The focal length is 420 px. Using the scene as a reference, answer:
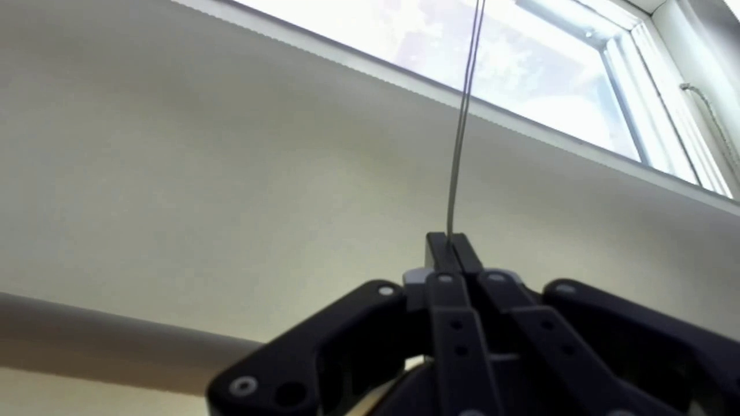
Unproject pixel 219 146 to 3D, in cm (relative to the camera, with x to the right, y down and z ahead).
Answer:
(-7.9, -3.3, 22.0)

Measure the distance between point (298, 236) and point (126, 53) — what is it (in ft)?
0.437

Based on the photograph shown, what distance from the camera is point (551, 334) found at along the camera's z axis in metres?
0.095

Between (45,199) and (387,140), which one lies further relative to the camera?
(387,140)

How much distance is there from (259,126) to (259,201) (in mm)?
48

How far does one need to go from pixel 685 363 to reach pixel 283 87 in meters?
0.231

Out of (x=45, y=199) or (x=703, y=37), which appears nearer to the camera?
(x=45, y=199)

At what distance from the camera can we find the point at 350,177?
248 millimetres

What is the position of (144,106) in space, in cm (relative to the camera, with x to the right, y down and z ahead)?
(-11.4, -5.2, 21.3)

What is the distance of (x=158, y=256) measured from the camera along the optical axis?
0.182 metres

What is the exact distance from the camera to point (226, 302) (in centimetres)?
18.5

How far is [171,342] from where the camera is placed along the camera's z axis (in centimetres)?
15.4

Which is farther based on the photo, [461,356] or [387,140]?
[387,140]

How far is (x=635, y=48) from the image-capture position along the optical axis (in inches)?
32.16

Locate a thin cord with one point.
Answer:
[461,133]

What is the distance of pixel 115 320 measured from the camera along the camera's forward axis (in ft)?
0.495

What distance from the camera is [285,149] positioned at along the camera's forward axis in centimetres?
23.7

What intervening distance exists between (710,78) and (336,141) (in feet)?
2.399
